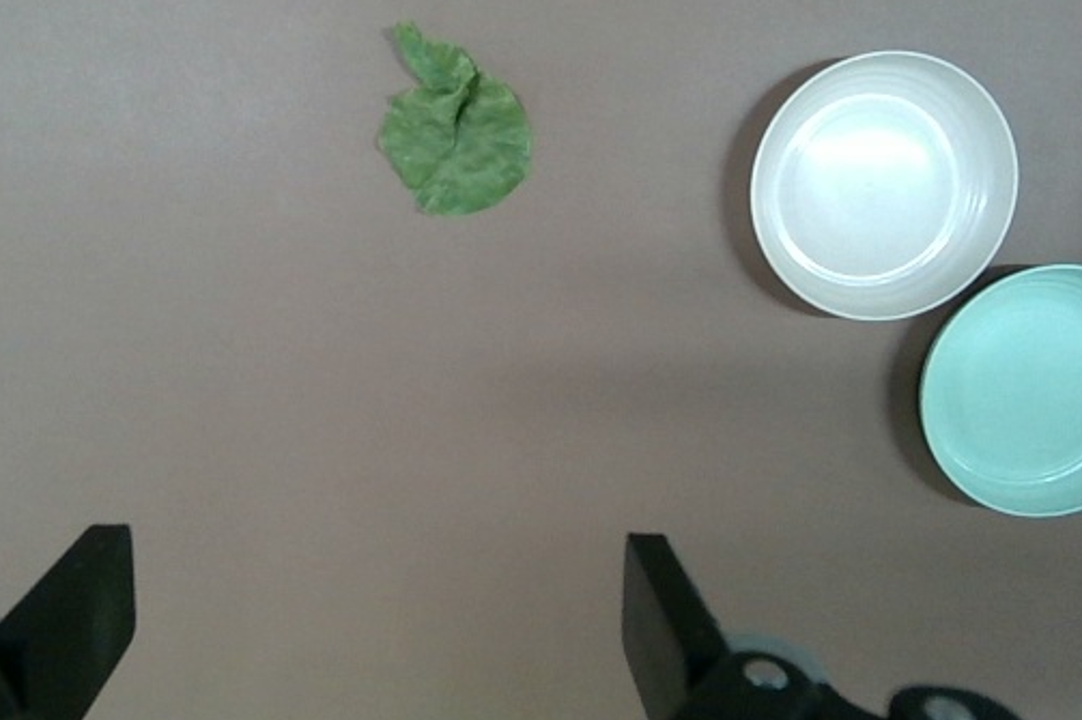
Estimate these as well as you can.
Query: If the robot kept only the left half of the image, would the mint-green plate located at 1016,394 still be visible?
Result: no
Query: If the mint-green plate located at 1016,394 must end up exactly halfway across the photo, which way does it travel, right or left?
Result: left
